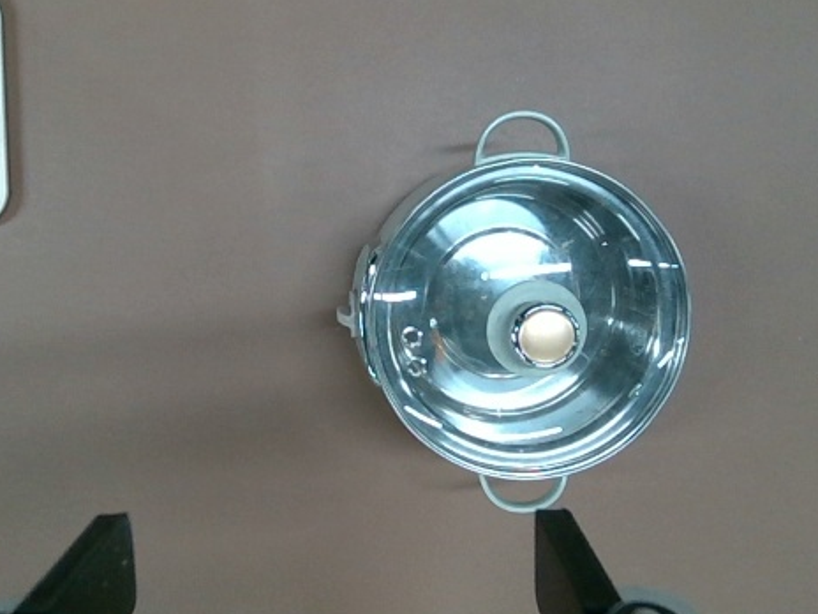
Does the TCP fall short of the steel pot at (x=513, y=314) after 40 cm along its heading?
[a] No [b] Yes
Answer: a
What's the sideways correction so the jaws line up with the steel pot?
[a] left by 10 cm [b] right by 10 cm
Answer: b
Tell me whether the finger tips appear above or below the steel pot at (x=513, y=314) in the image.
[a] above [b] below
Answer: b
